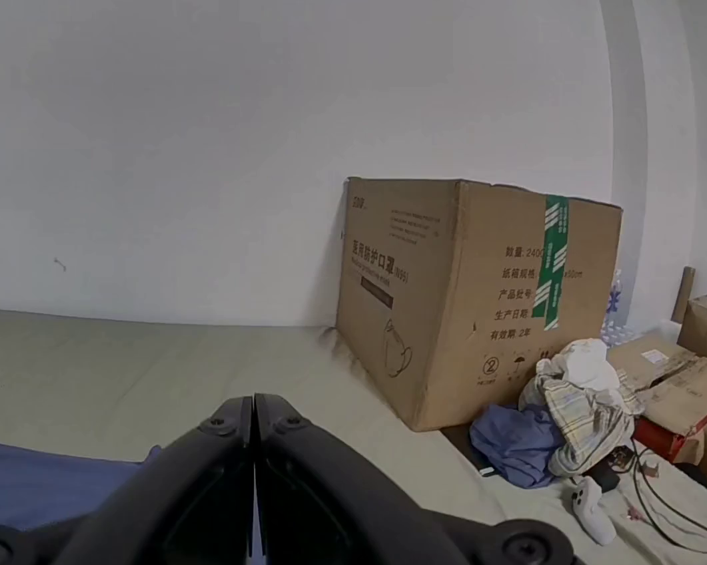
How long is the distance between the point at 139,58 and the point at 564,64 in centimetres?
174.9

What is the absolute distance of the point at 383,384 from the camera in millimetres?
903

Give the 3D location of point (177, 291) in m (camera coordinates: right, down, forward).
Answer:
(-0.546, 0.036, 1.099)

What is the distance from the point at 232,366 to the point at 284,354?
0.161 metres

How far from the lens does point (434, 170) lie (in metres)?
1.292

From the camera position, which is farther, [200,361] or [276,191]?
[276,191]

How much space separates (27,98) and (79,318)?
74.5 centimetres

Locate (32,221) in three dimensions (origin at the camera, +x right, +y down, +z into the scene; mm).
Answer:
(-991, -168, 876)

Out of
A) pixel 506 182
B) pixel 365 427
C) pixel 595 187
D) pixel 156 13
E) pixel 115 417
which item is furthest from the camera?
pixel 595 187

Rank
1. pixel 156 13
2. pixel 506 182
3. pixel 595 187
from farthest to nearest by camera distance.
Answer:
pixel 595 187
pixel 506 182
pixel 156 13

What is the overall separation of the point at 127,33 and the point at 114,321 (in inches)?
36.22

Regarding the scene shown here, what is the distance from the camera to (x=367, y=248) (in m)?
1.038

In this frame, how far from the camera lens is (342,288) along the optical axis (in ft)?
4.058

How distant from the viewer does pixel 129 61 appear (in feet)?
2.822

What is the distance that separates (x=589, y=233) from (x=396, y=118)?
2.380ft

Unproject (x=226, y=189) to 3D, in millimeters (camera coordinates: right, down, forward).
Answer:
(-380, -281, 1071)

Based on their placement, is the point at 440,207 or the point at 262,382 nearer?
the point at 440,207

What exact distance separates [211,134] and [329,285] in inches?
24.31

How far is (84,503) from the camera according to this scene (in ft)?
1.255

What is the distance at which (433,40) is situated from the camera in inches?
46.08

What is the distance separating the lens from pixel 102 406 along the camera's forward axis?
2.010 feet

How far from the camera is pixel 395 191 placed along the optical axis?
880mm
